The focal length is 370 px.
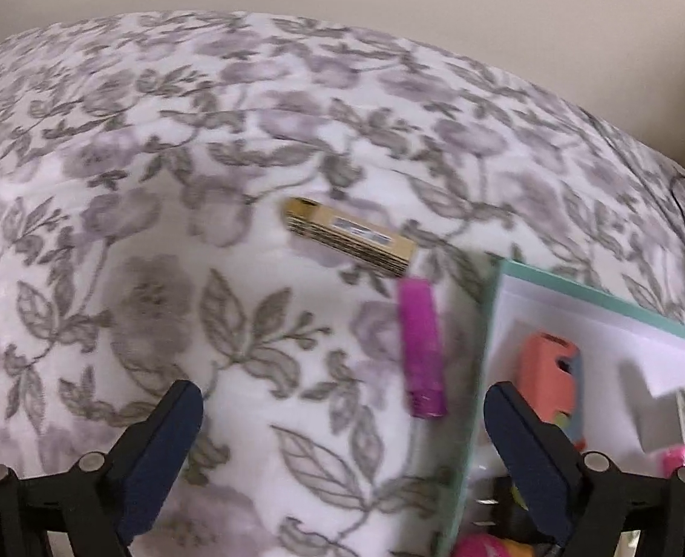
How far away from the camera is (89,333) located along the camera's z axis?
190 mm

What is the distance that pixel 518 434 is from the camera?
8.8cm

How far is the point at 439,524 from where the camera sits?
16.5 centimetres

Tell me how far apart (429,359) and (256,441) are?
10.3 centimetres

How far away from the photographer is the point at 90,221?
8.82 inches

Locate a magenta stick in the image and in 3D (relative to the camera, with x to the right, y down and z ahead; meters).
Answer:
[422, 346], at (0.044, 0.037, 0.202)

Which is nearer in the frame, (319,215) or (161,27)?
(319,215)

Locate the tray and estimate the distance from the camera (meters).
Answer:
[482, 352], 0.187 meters

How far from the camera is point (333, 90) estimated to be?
0.31 m

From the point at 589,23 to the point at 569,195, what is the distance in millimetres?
257

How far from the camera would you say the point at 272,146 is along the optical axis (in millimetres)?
261

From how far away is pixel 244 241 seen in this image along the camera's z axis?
9.03 inches

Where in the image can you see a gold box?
(349, 234)

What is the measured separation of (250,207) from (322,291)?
0.253ft

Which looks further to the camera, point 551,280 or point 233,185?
point 233,185

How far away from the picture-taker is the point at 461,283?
9.13 inches

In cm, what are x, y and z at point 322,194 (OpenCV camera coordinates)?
(-1.3, -5.7, 25.1)

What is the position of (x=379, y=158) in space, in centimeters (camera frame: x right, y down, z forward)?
(2.8, -9.1, 27.2)

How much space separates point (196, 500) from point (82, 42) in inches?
22.41

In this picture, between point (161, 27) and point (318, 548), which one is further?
point (161, 27)
